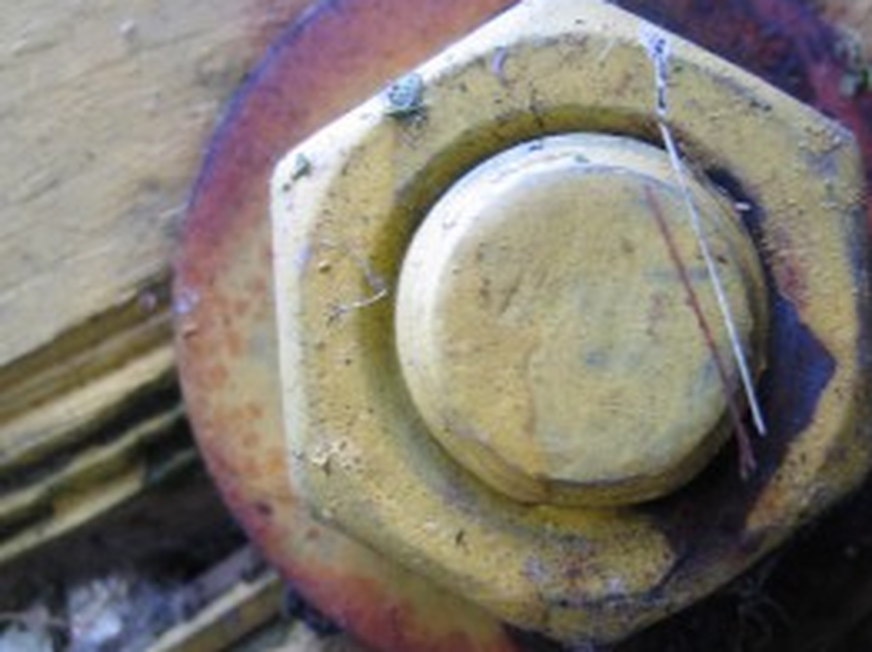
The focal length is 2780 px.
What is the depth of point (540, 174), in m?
0.135
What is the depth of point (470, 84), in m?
0.139
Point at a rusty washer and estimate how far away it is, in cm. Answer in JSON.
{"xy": [564, 304], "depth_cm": 13.5}
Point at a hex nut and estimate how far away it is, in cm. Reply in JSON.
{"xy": [767, 294], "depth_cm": 14.3}
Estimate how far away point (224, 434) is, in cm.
15.6
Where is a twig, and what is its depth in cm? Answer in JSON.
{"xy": [697, 221], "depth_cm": 13.6}
